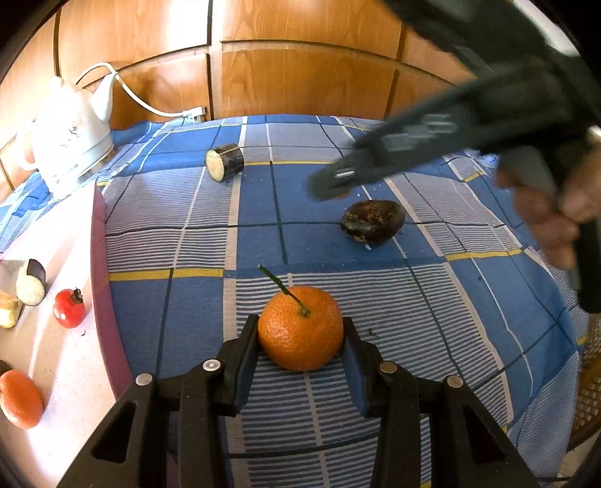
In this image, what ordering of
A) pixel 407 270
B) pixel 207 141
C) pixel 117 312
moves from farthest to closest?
pixel 207 141 → pixel 407 270 → pixel 117 312

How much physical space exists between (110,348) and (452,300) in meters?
0.229

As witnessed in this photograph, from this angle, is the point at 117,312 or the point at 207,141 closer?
the point at 117,312

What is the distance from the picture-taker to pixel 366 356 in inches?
3.18

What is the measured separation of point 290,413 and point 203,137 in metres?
0.360

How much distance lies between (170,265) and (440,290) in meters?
0.198

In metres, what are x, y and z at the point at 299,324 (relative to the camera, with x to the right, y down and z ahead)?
(0.000, 0.026, 0.095)

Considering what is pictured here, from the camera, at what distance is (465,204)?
0.250 metres

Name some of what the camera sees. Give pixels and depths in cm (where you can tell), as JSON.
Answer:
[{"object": "dark brown fruit", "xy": [372, 222], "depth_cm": 15.5}, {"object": "tomato", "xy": [68, 307]}, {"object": "green stem", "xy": [289, 292], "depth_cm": 10.4}, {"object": "pink-rimmed tray", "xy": [100, 262], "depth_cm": 12.5}]

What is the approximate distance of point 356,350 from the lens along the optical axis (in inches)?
3.34

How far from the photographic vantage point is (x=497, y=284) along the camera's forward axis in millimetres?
158

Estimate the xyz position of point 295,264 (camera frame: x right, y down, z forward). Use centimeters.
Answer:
(-0.2, 0.2, 15.6)

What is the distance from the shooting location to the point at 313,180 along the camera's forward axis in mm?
135

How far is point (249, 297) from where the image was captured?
136mm

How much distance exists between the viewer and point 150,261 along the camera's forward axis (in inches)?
5.64

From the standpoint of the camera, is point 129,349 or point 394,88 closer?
point 129,349

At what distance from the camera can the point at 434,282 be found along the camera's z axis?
15.6cm

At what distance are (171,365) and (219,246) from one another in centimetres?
9.0
